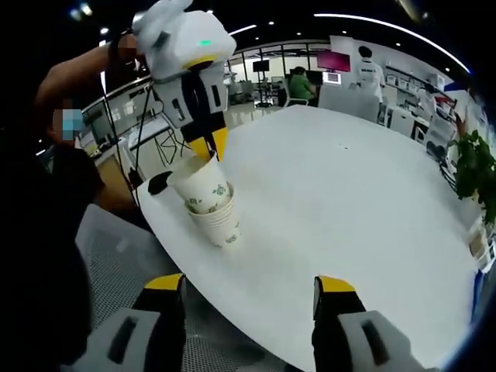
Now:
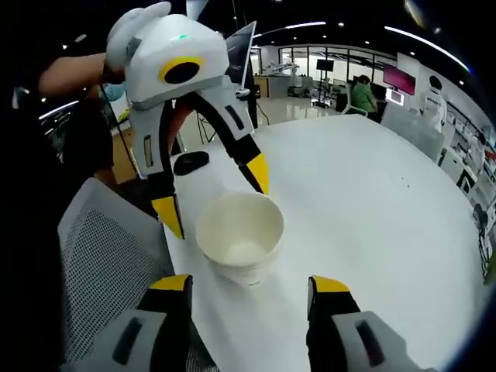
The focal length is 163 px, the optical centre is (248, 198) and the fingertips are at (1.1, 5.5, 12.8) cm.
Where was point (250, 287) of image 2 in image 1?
[231, 249]
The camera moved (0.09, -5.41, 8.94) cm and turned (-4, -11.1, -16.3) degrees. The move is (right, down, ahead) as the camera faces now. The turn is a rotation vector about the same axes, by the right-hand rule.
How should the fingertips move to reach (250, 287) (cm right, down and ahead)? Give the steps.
Same point in image 1: (231, 249)
Lens distortion: too large to triangulate
Depth by eye ≈ 19.5 cm
Right of the camera ≈ 0.2 cm
Down from the camera ≈ 11.9 cm
From the fingertips = (right, down, depth) - fingertips = (0.2, 11.9, 19.5) - (1.1, 5.5, 12.8) = (-0.9, 6.4, 6.7) cm
Would closing now pinch that exact spot? no
